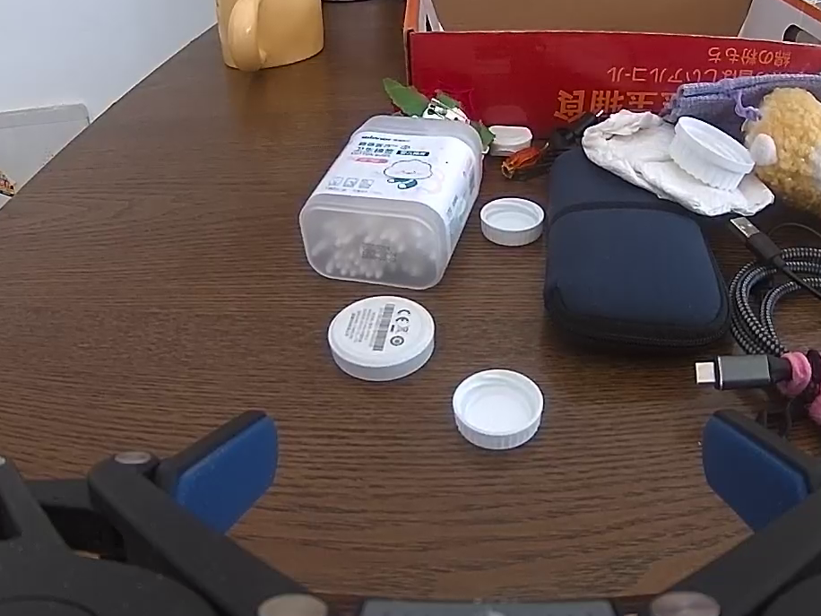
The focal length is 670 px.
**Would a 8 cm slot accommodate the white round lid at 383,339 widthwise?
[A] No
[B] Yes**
[B] Yes

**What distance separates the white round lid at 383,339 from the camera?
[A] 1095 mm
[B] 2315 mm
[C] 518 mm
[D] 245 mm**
[D] 245 mm

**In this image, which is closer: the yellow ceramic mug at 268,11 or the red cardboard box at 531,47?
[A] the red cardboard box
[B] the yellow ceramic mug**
[A] the red cardboard box

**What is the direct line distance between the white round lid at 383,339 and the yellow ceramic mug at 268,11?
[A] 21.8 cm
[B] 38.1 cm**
[B] 38.1 cm

